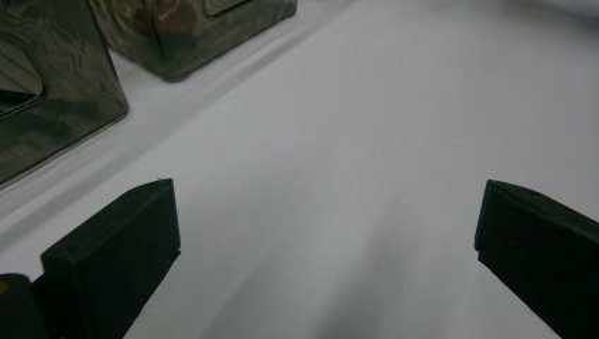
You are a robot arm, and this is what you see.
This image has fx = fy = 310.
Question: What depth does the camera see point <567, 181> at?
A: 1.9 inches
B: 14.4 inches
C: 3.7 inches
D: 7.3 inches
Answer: D

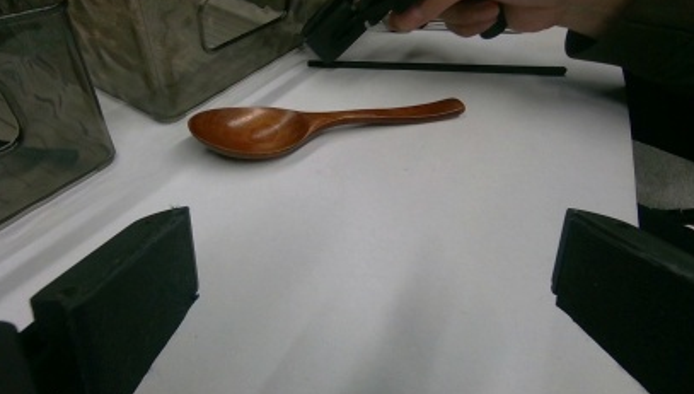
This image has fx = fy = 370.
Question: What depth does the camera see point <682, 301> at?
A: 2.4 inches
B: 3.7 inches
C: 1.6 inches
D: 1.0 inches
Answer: A

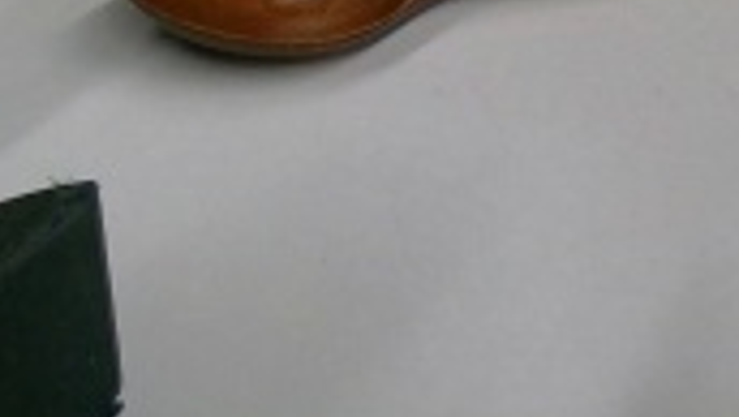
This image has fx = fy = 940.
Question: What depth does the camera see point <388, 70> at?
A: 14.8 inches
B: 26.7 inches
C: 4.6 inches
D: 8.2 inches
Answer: D

